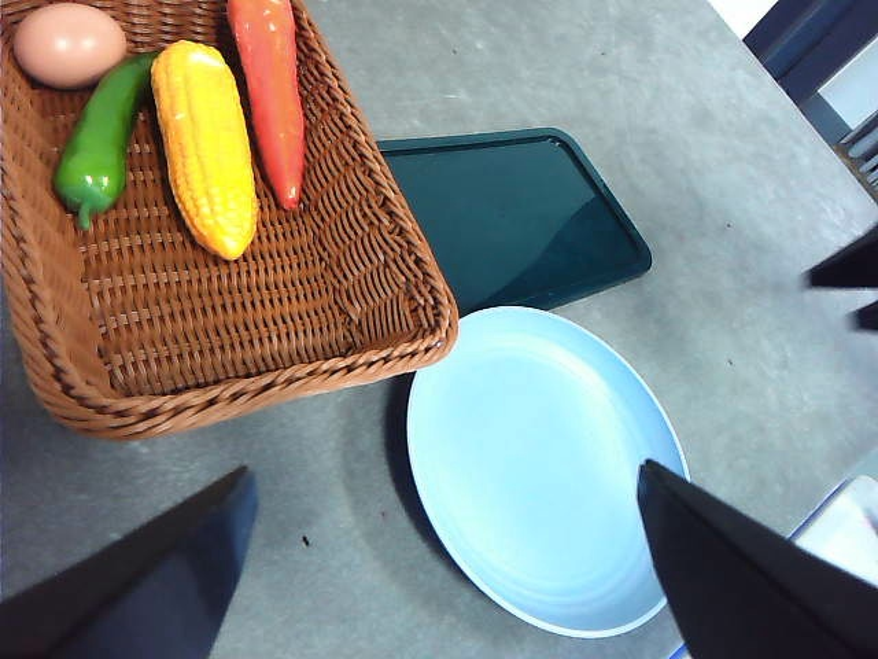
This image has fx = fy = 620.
Q: If the robot picked up the red-orange carrot near <270, 89>, would it need to carry it left or right to reach the green pepper near <92, 142>?
A: left
Q: Toward which side of the frame must the green pepper near <92, 142> be moved to get to the basket near <276, 295>? Say left or right.
A: right
Q: To reach the basket near <276, 295> in this image, which way should the green pepper near <92, 142> go vertically?
A: down
Q: Determine whether a 20 cm forward translation of the gripper moves the fingertips beyond the point level with the red-orange carrot near <270, 89>.
A: No
